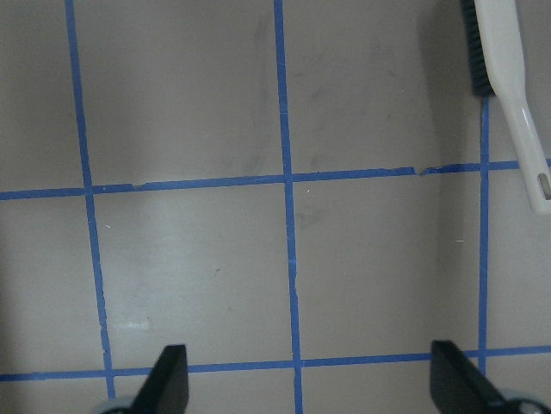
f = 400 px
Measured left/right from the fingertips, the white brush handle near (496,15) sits 21.3 cm to the right.
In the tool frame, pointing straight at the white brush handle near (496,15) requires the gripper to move up.
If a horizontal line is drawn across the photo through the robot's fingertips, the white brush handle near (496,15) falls above it.
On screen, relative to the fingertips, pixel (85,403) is lower.
